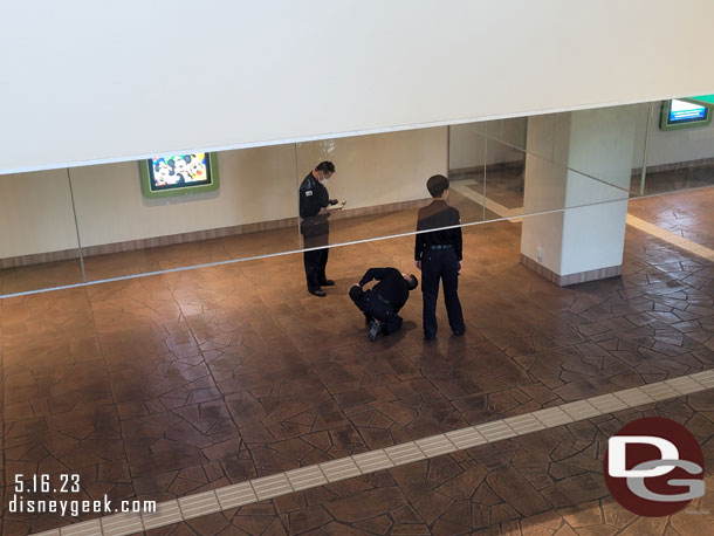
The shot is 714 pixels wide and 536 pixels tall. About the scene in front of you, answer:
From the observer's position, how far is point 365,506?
6207mm

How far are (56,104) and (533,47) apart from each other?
125 inches

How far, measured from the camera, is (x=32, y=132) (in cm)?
420

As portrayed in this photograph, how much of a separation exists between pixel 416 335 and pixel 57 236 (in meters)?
4.89

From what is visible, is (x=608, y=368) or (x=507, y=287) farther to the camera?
(x=507, y=287)

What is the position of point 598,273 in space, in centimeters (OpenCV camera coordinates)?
(351, 8, 1064)

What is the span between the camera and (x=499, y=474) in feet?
21.5

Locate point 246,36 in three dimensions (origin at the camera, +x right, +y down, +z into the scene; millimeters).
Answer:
(-669, -1398, 4430)

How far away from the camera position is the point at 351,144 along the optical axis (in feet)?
18.2

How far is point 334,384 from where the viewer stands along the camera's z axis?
318 inches

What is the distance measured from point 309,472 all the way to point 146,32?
4.11 meters

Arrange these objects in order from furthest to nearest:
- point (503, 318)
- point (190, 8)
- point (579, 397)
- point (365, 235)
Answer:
point (503, 318), point (579, 397), point (365, 235), point (190, 8)

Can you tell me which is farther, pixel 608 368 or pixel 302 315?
pixel 302 315

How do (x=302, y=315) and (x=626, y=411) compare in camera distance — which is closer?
(x=626, y=411)

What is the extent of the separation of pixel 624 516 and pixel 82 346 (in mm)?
6481

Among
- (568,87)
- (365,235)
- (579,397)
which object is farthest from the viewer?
(579,397)

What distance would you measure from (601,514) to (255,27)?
183 inches

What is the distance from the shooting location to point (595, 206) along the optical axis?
10289mm

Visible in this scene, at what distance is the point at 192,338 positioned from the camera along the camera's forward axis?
9.18m

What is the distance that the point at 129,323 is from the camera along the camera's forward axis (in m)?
9.67

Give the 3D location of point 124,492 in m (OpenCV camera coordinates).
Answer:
(-2.05, 1.98, 6.46)

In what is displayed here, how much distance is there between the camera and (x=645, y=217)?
1296cm

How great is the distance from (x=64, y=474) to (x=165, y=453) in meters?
0.90
